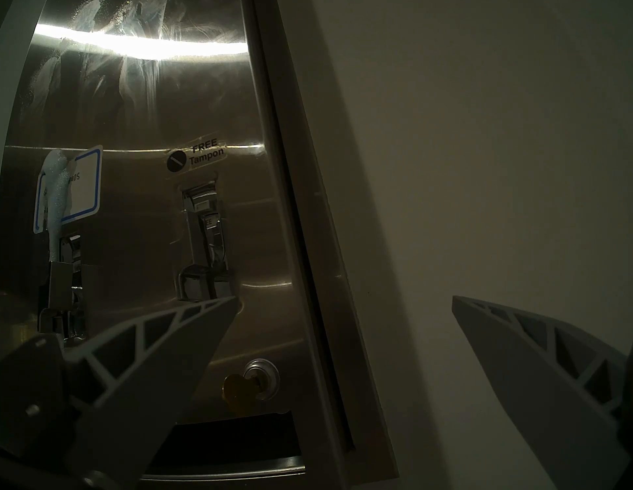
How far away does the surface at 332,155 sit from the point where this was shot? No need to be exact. 257 millimetres.
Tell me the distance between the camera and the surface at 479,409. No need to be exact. 202 millimetres.
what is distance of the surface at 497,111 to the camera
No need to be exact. 229 millimetres.
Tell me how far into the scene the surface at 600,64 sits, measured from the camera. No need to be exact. 212 millimetres.
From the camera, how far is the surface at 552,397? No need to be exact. 61 millimetres.
